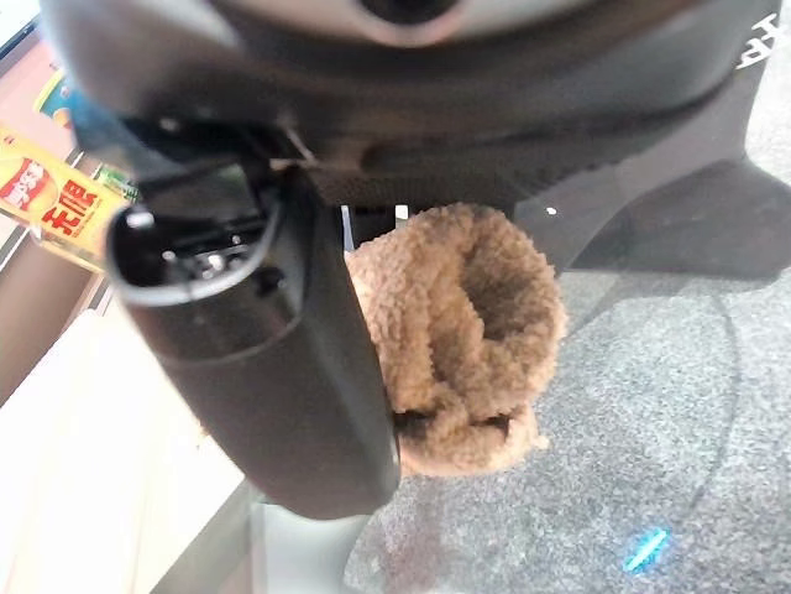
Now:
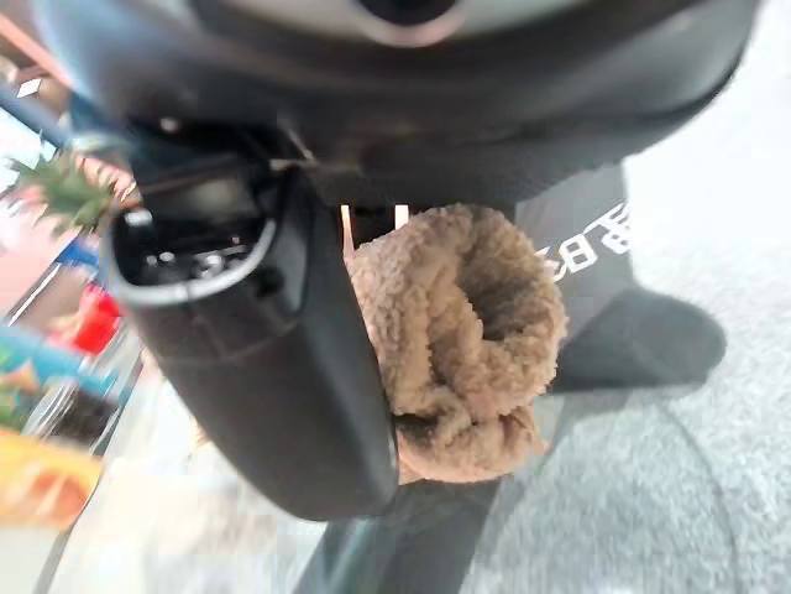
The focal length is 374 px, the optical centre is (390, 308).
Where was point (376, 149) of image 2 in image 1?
on the gripper
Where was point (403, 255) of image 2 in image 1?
moved
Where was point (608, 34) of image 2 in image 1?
on the gripper
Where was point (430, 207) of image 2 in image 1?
on the gripper
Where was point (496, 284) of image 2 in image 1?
moved
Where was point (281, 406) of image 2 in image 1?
on the gripper
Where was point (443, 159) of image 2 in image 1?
on the gripper
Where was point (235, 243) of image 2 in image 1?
on the gripper
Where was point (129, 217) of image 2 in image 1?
on the gripper
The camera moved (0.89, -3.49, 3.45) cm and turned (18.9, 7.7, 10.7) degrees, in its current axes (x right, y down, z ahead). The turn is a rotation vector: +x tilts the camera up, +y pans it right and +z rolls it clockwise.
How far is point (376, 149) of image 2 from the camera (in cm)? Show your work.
In image 1: it moves with the camera, so can't triangulate
Depth ≈ 6.2 cm
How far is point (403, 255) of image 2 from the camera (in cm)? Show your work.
In image 1: it moved, so can't triangulate
Depth ≈ 9.2 cm
